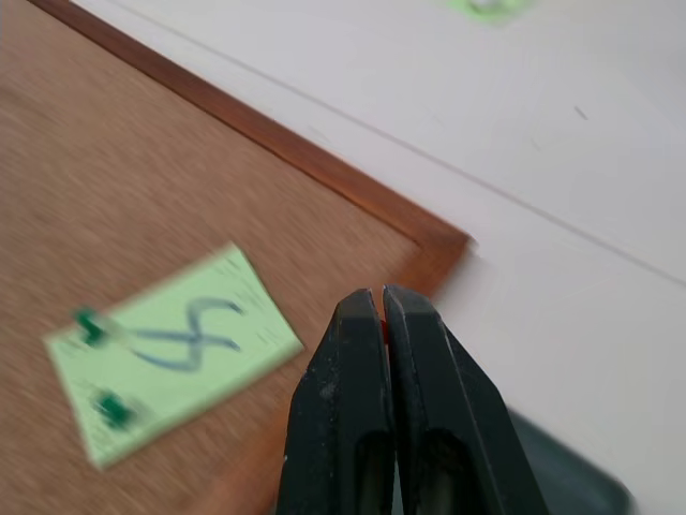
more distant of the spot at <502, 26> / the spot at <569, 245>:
the spot at <502, 26>
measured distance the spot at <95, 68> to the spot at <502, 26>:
11 in
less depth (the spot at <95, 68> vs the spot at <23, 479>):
the spot at <23, 479>
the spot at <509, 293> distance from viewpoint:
7 in
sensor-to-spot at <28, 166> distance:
8 in
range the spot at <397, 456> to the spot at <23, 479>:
5 in
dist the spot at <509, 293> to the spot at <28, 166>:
9 in
